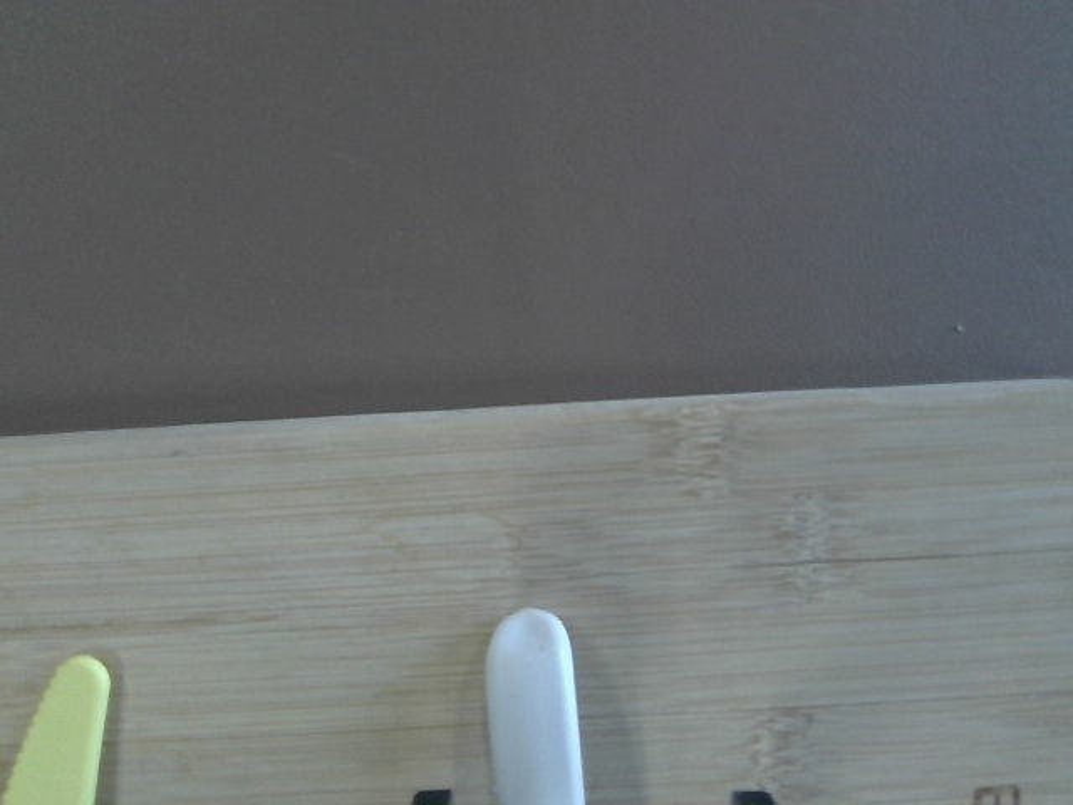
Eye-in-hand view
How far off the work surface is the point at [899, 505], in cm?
Approx. 1.6cm.
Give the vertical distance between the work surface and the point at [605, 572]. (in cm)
Approx. 1.6cm.
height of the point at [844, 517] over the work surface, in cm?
Approx. 1.6cm.
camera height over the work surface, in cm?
Approx. 17.1cm.
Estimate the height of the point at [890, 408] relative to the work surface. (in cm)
Approx. 1.5cm.
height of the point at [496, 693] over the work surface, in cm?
Approx. 2.6cm.
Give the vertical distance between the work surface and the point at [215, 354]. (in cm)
Approx. 0.0cm.
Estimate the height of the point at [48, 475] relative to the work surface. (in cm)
Approx. 1.5cm.
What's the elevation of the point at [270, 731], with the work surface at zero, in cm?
Approx. 1.6cm.
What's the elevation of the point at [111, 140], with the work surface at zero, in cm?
Approx. 0.0cm.
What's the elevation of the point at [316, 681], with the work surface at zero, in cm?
Approx. 1.6cm.
